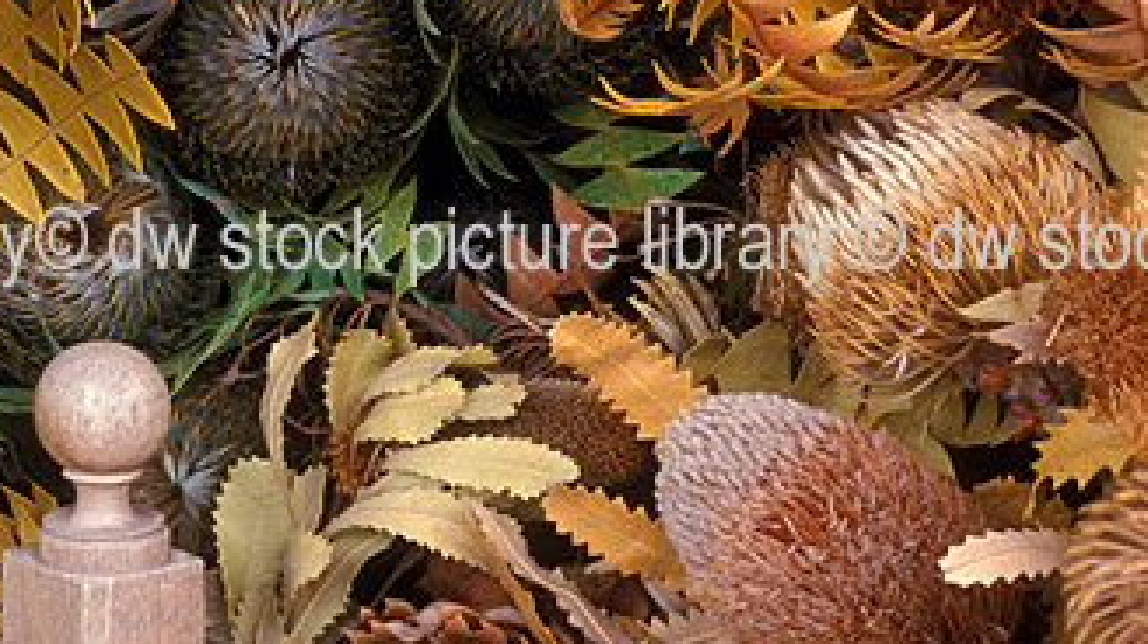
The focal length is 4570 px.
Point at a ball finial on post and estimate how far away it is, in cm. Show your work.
Location: (103, 453)
Opposite edges: (99, 341), (106, 568)
Apparent size = √((106 − 99)² + (568 − 341)²) = 227 px
Physical size ≈ 5.8 cm
Distance from the camera = focal length × physical size / apparent size = 4570 × 5.8 / 227 = 116.8 cm
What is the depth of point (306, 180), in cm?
129.4
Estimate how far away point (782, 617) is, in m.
1.06
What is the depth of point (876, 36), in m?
1.20
